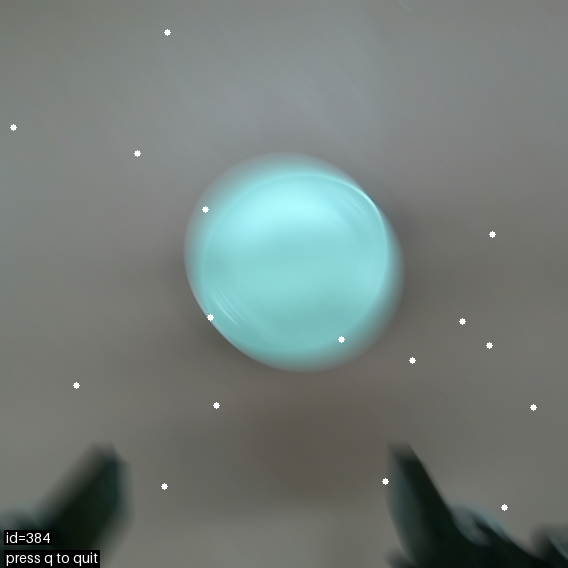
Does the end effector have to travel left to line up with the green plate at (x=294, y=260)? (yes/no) No.
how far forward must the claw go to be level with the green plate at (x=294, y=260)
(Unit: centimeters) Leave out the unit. 30.8
